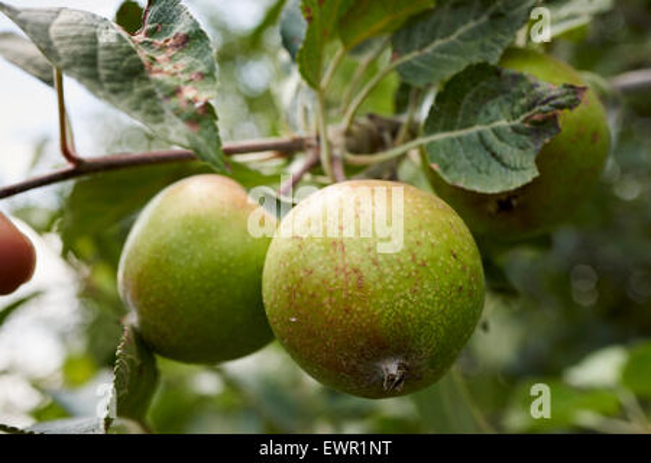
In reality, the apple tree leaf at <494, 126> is 4 centimetres wide.
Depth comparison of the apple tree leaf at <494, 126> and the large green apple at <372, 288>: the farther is the apple tree leaf.
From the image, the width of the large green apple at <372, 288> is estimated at 6 centimetres.
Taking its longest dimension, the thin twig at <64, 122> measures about 3 centimetres.
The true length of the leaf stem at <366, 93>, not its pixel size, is 3 centimetres.
